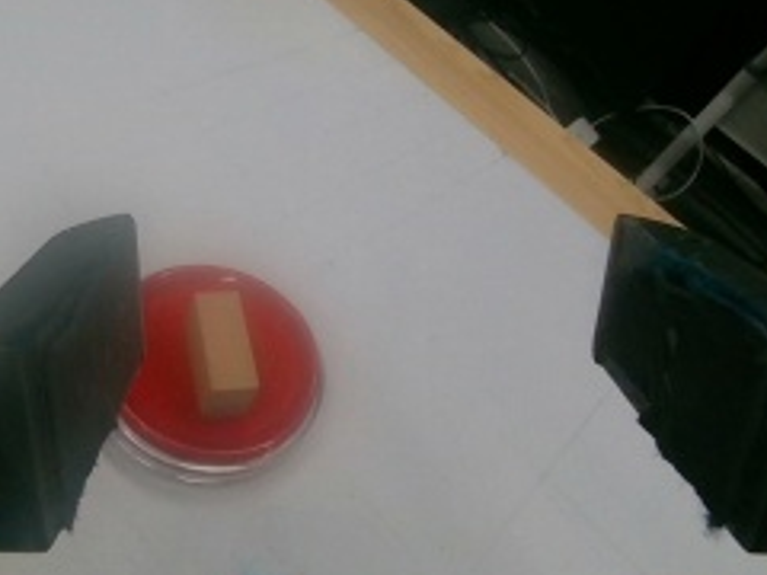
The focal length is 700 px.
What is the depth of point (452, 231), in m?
0.341
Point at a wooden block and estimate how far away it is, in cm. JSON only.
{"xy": [225, 352], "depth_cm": 21.4}
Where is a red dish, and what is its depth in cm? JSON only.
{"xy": [279, 375], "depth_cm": 24.0}
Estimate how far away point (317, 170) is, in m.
0.337
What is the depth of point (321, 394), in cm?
24.3
